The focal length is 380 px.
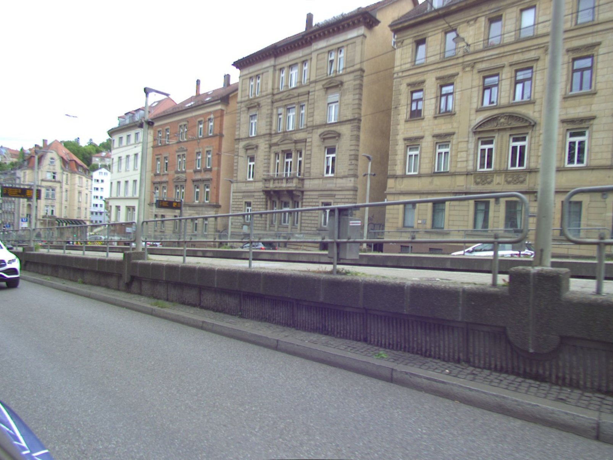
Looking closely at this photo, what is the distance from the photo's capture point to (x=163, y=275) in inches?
306

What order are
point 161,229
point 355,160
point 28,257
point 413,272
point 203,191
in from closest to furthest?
point 413,272, point 28,257, point 355,160, point 203,191, point 161,229

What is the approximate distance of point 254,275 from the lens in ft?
18.8

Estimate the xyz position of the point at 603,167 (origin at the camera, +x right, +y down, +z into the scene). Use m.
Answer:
(14.05, -2.88, 17.85)

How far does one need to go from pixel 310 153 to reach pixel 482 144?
13.1 m

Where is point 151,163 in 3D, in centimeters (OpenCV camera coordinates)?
(-1956, -823, 4867)

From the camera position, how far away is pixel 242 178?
119 ft

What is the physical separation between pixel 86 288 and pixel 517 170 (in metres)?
20.3

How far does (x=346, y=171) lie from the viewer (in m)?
28.1

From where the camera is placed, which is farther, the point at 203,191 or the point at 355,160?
the point at 203,191

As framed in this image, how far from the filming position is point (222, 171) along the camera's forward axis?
39.6m

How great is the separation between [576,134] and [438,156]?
24.9ft

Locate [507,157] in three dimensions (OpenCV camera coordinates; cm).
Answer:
(1101, -385, 2070)

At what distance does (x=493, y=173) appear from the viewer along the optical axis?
829 inches

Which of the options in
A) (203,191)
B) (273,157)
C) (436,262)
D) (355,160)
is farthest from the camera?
(203,191)

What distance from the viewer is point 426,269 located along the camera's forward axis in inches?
238

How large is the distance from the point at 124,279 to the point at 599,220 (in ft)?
66.6

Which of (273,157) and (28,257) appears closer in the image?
(28,257)

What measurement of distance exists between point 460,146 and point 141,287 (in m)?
19.8

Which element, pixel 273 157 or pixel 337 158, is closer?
pixel 337 158

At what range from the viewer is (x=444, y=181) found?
23030 mm

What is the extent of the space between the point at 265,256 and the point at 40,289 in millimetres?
8738

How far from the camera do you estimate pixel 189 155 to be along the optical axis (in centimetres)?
4282
